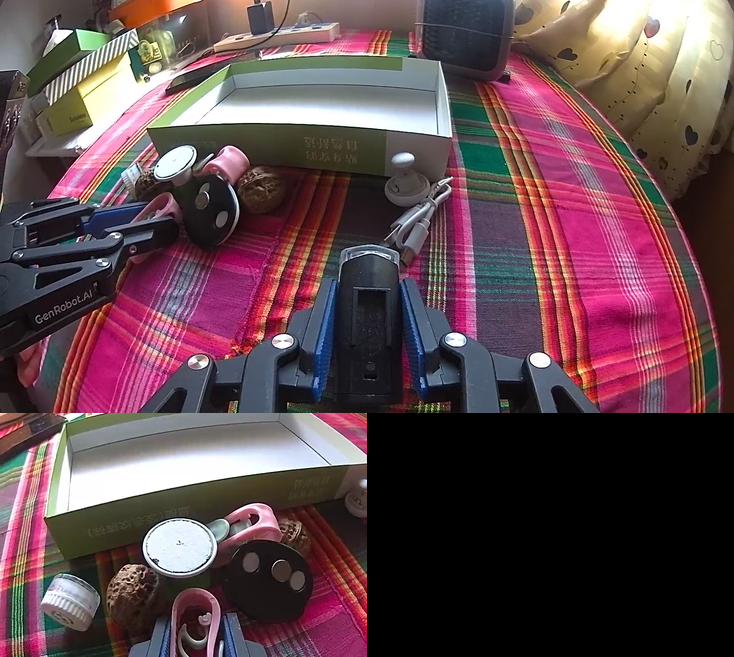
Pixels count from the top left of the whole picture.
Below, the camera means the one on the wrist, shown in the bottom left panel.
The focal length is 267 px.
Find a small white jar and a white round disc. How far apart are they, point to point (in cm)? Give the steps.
Small white jar: at (70, 601), depth ≈ 11.0 cm
White round disc: at (178, 548), depth ≈ 12.1 cm
Offset across the image ≈ 5.5 cm
Depth offset = 12.1 - 11.0 = 1.1 cm
Total distance = sqrt(offset across the image^2 + depth offset^2) = sqrt(5.5^2 + 1.1^2) = 5.6 cm
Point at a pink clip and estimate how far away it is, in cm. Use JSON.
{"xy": [196, 601], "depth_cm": 12.3}
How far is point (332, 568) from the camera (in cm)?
15.3
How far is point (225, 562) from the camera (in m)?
0.13
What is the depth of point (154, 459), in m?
0.22
